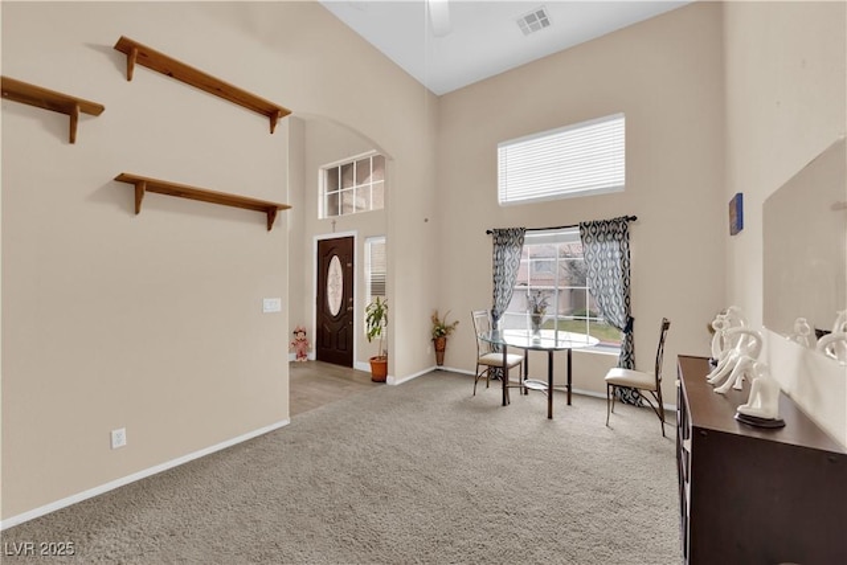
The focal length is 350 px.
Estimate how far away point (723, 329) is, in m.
2.217
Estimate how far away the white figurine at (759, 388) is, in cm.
135.3
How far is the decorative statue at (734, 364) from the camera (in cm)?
175.6
